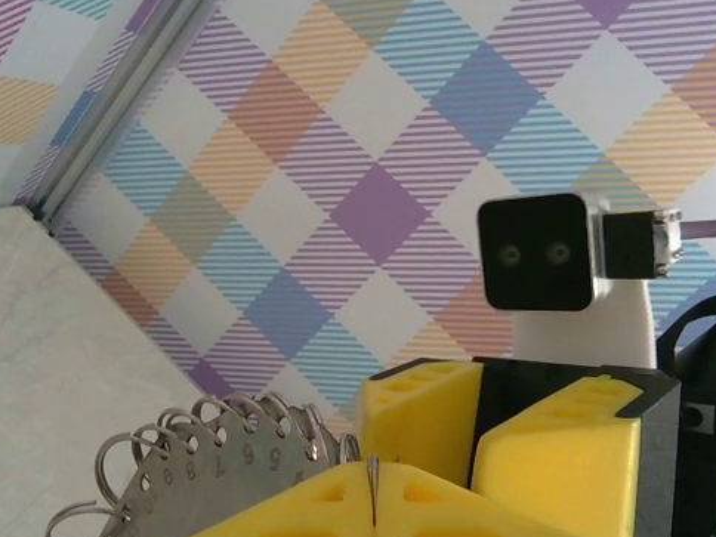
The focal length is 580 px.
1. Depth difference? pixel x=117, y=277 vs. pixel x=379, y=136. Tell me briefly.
Around 126 millimetres, I think.
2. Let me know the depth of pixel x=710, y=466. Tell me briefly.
Close to 166 millimetres.
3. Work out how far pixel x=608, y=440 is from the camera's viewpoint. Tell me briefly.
Approximately 122 millimetres.
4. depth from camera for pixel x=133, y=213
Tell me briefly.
Estimated at 776 millimetres.
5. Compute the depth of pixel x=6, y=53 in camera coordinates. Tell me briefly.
I'd say 569 millimetres.
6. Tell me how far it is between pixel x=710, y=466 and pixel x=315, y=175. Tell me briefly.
Close to 583 millimetres.
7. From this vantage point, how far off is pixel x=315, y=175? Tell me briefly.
The depth is 702 millimetres.
